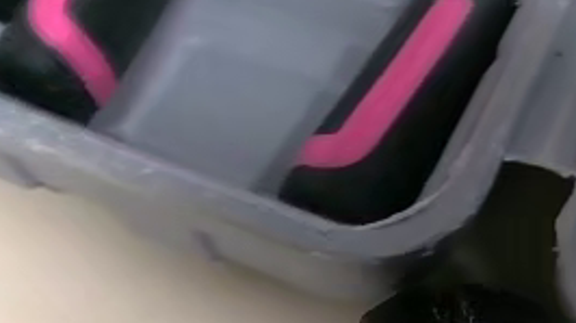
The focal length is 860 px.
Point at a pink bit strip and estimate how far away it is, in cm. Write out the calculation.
Position in the image: (334, 150)
Edges: (320, 167), (471, 0)
Size in pixels = sqrt((471 - 320)^2 + (167 - 0)^2) = 225 px
Real size ≈ 2.5 cm
Distance = focal length * real size / size in pixels = 860 * 2.5 / 225 = 9.6 cm
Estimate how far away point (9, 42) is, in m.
0.10
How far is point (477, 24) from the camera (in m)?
0.09
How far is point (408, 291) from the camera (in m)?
0.09
